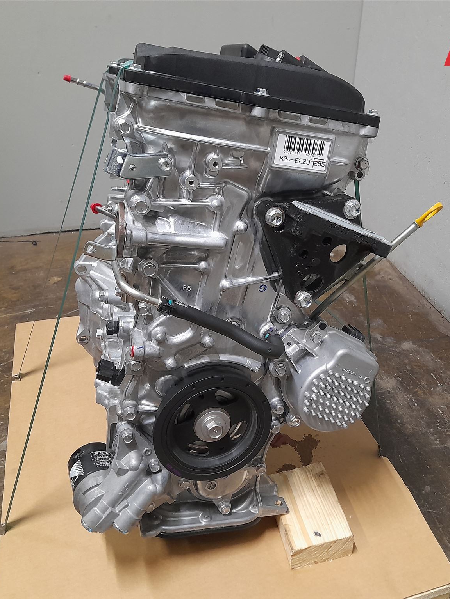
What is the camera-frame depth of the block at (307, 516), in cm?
86.4
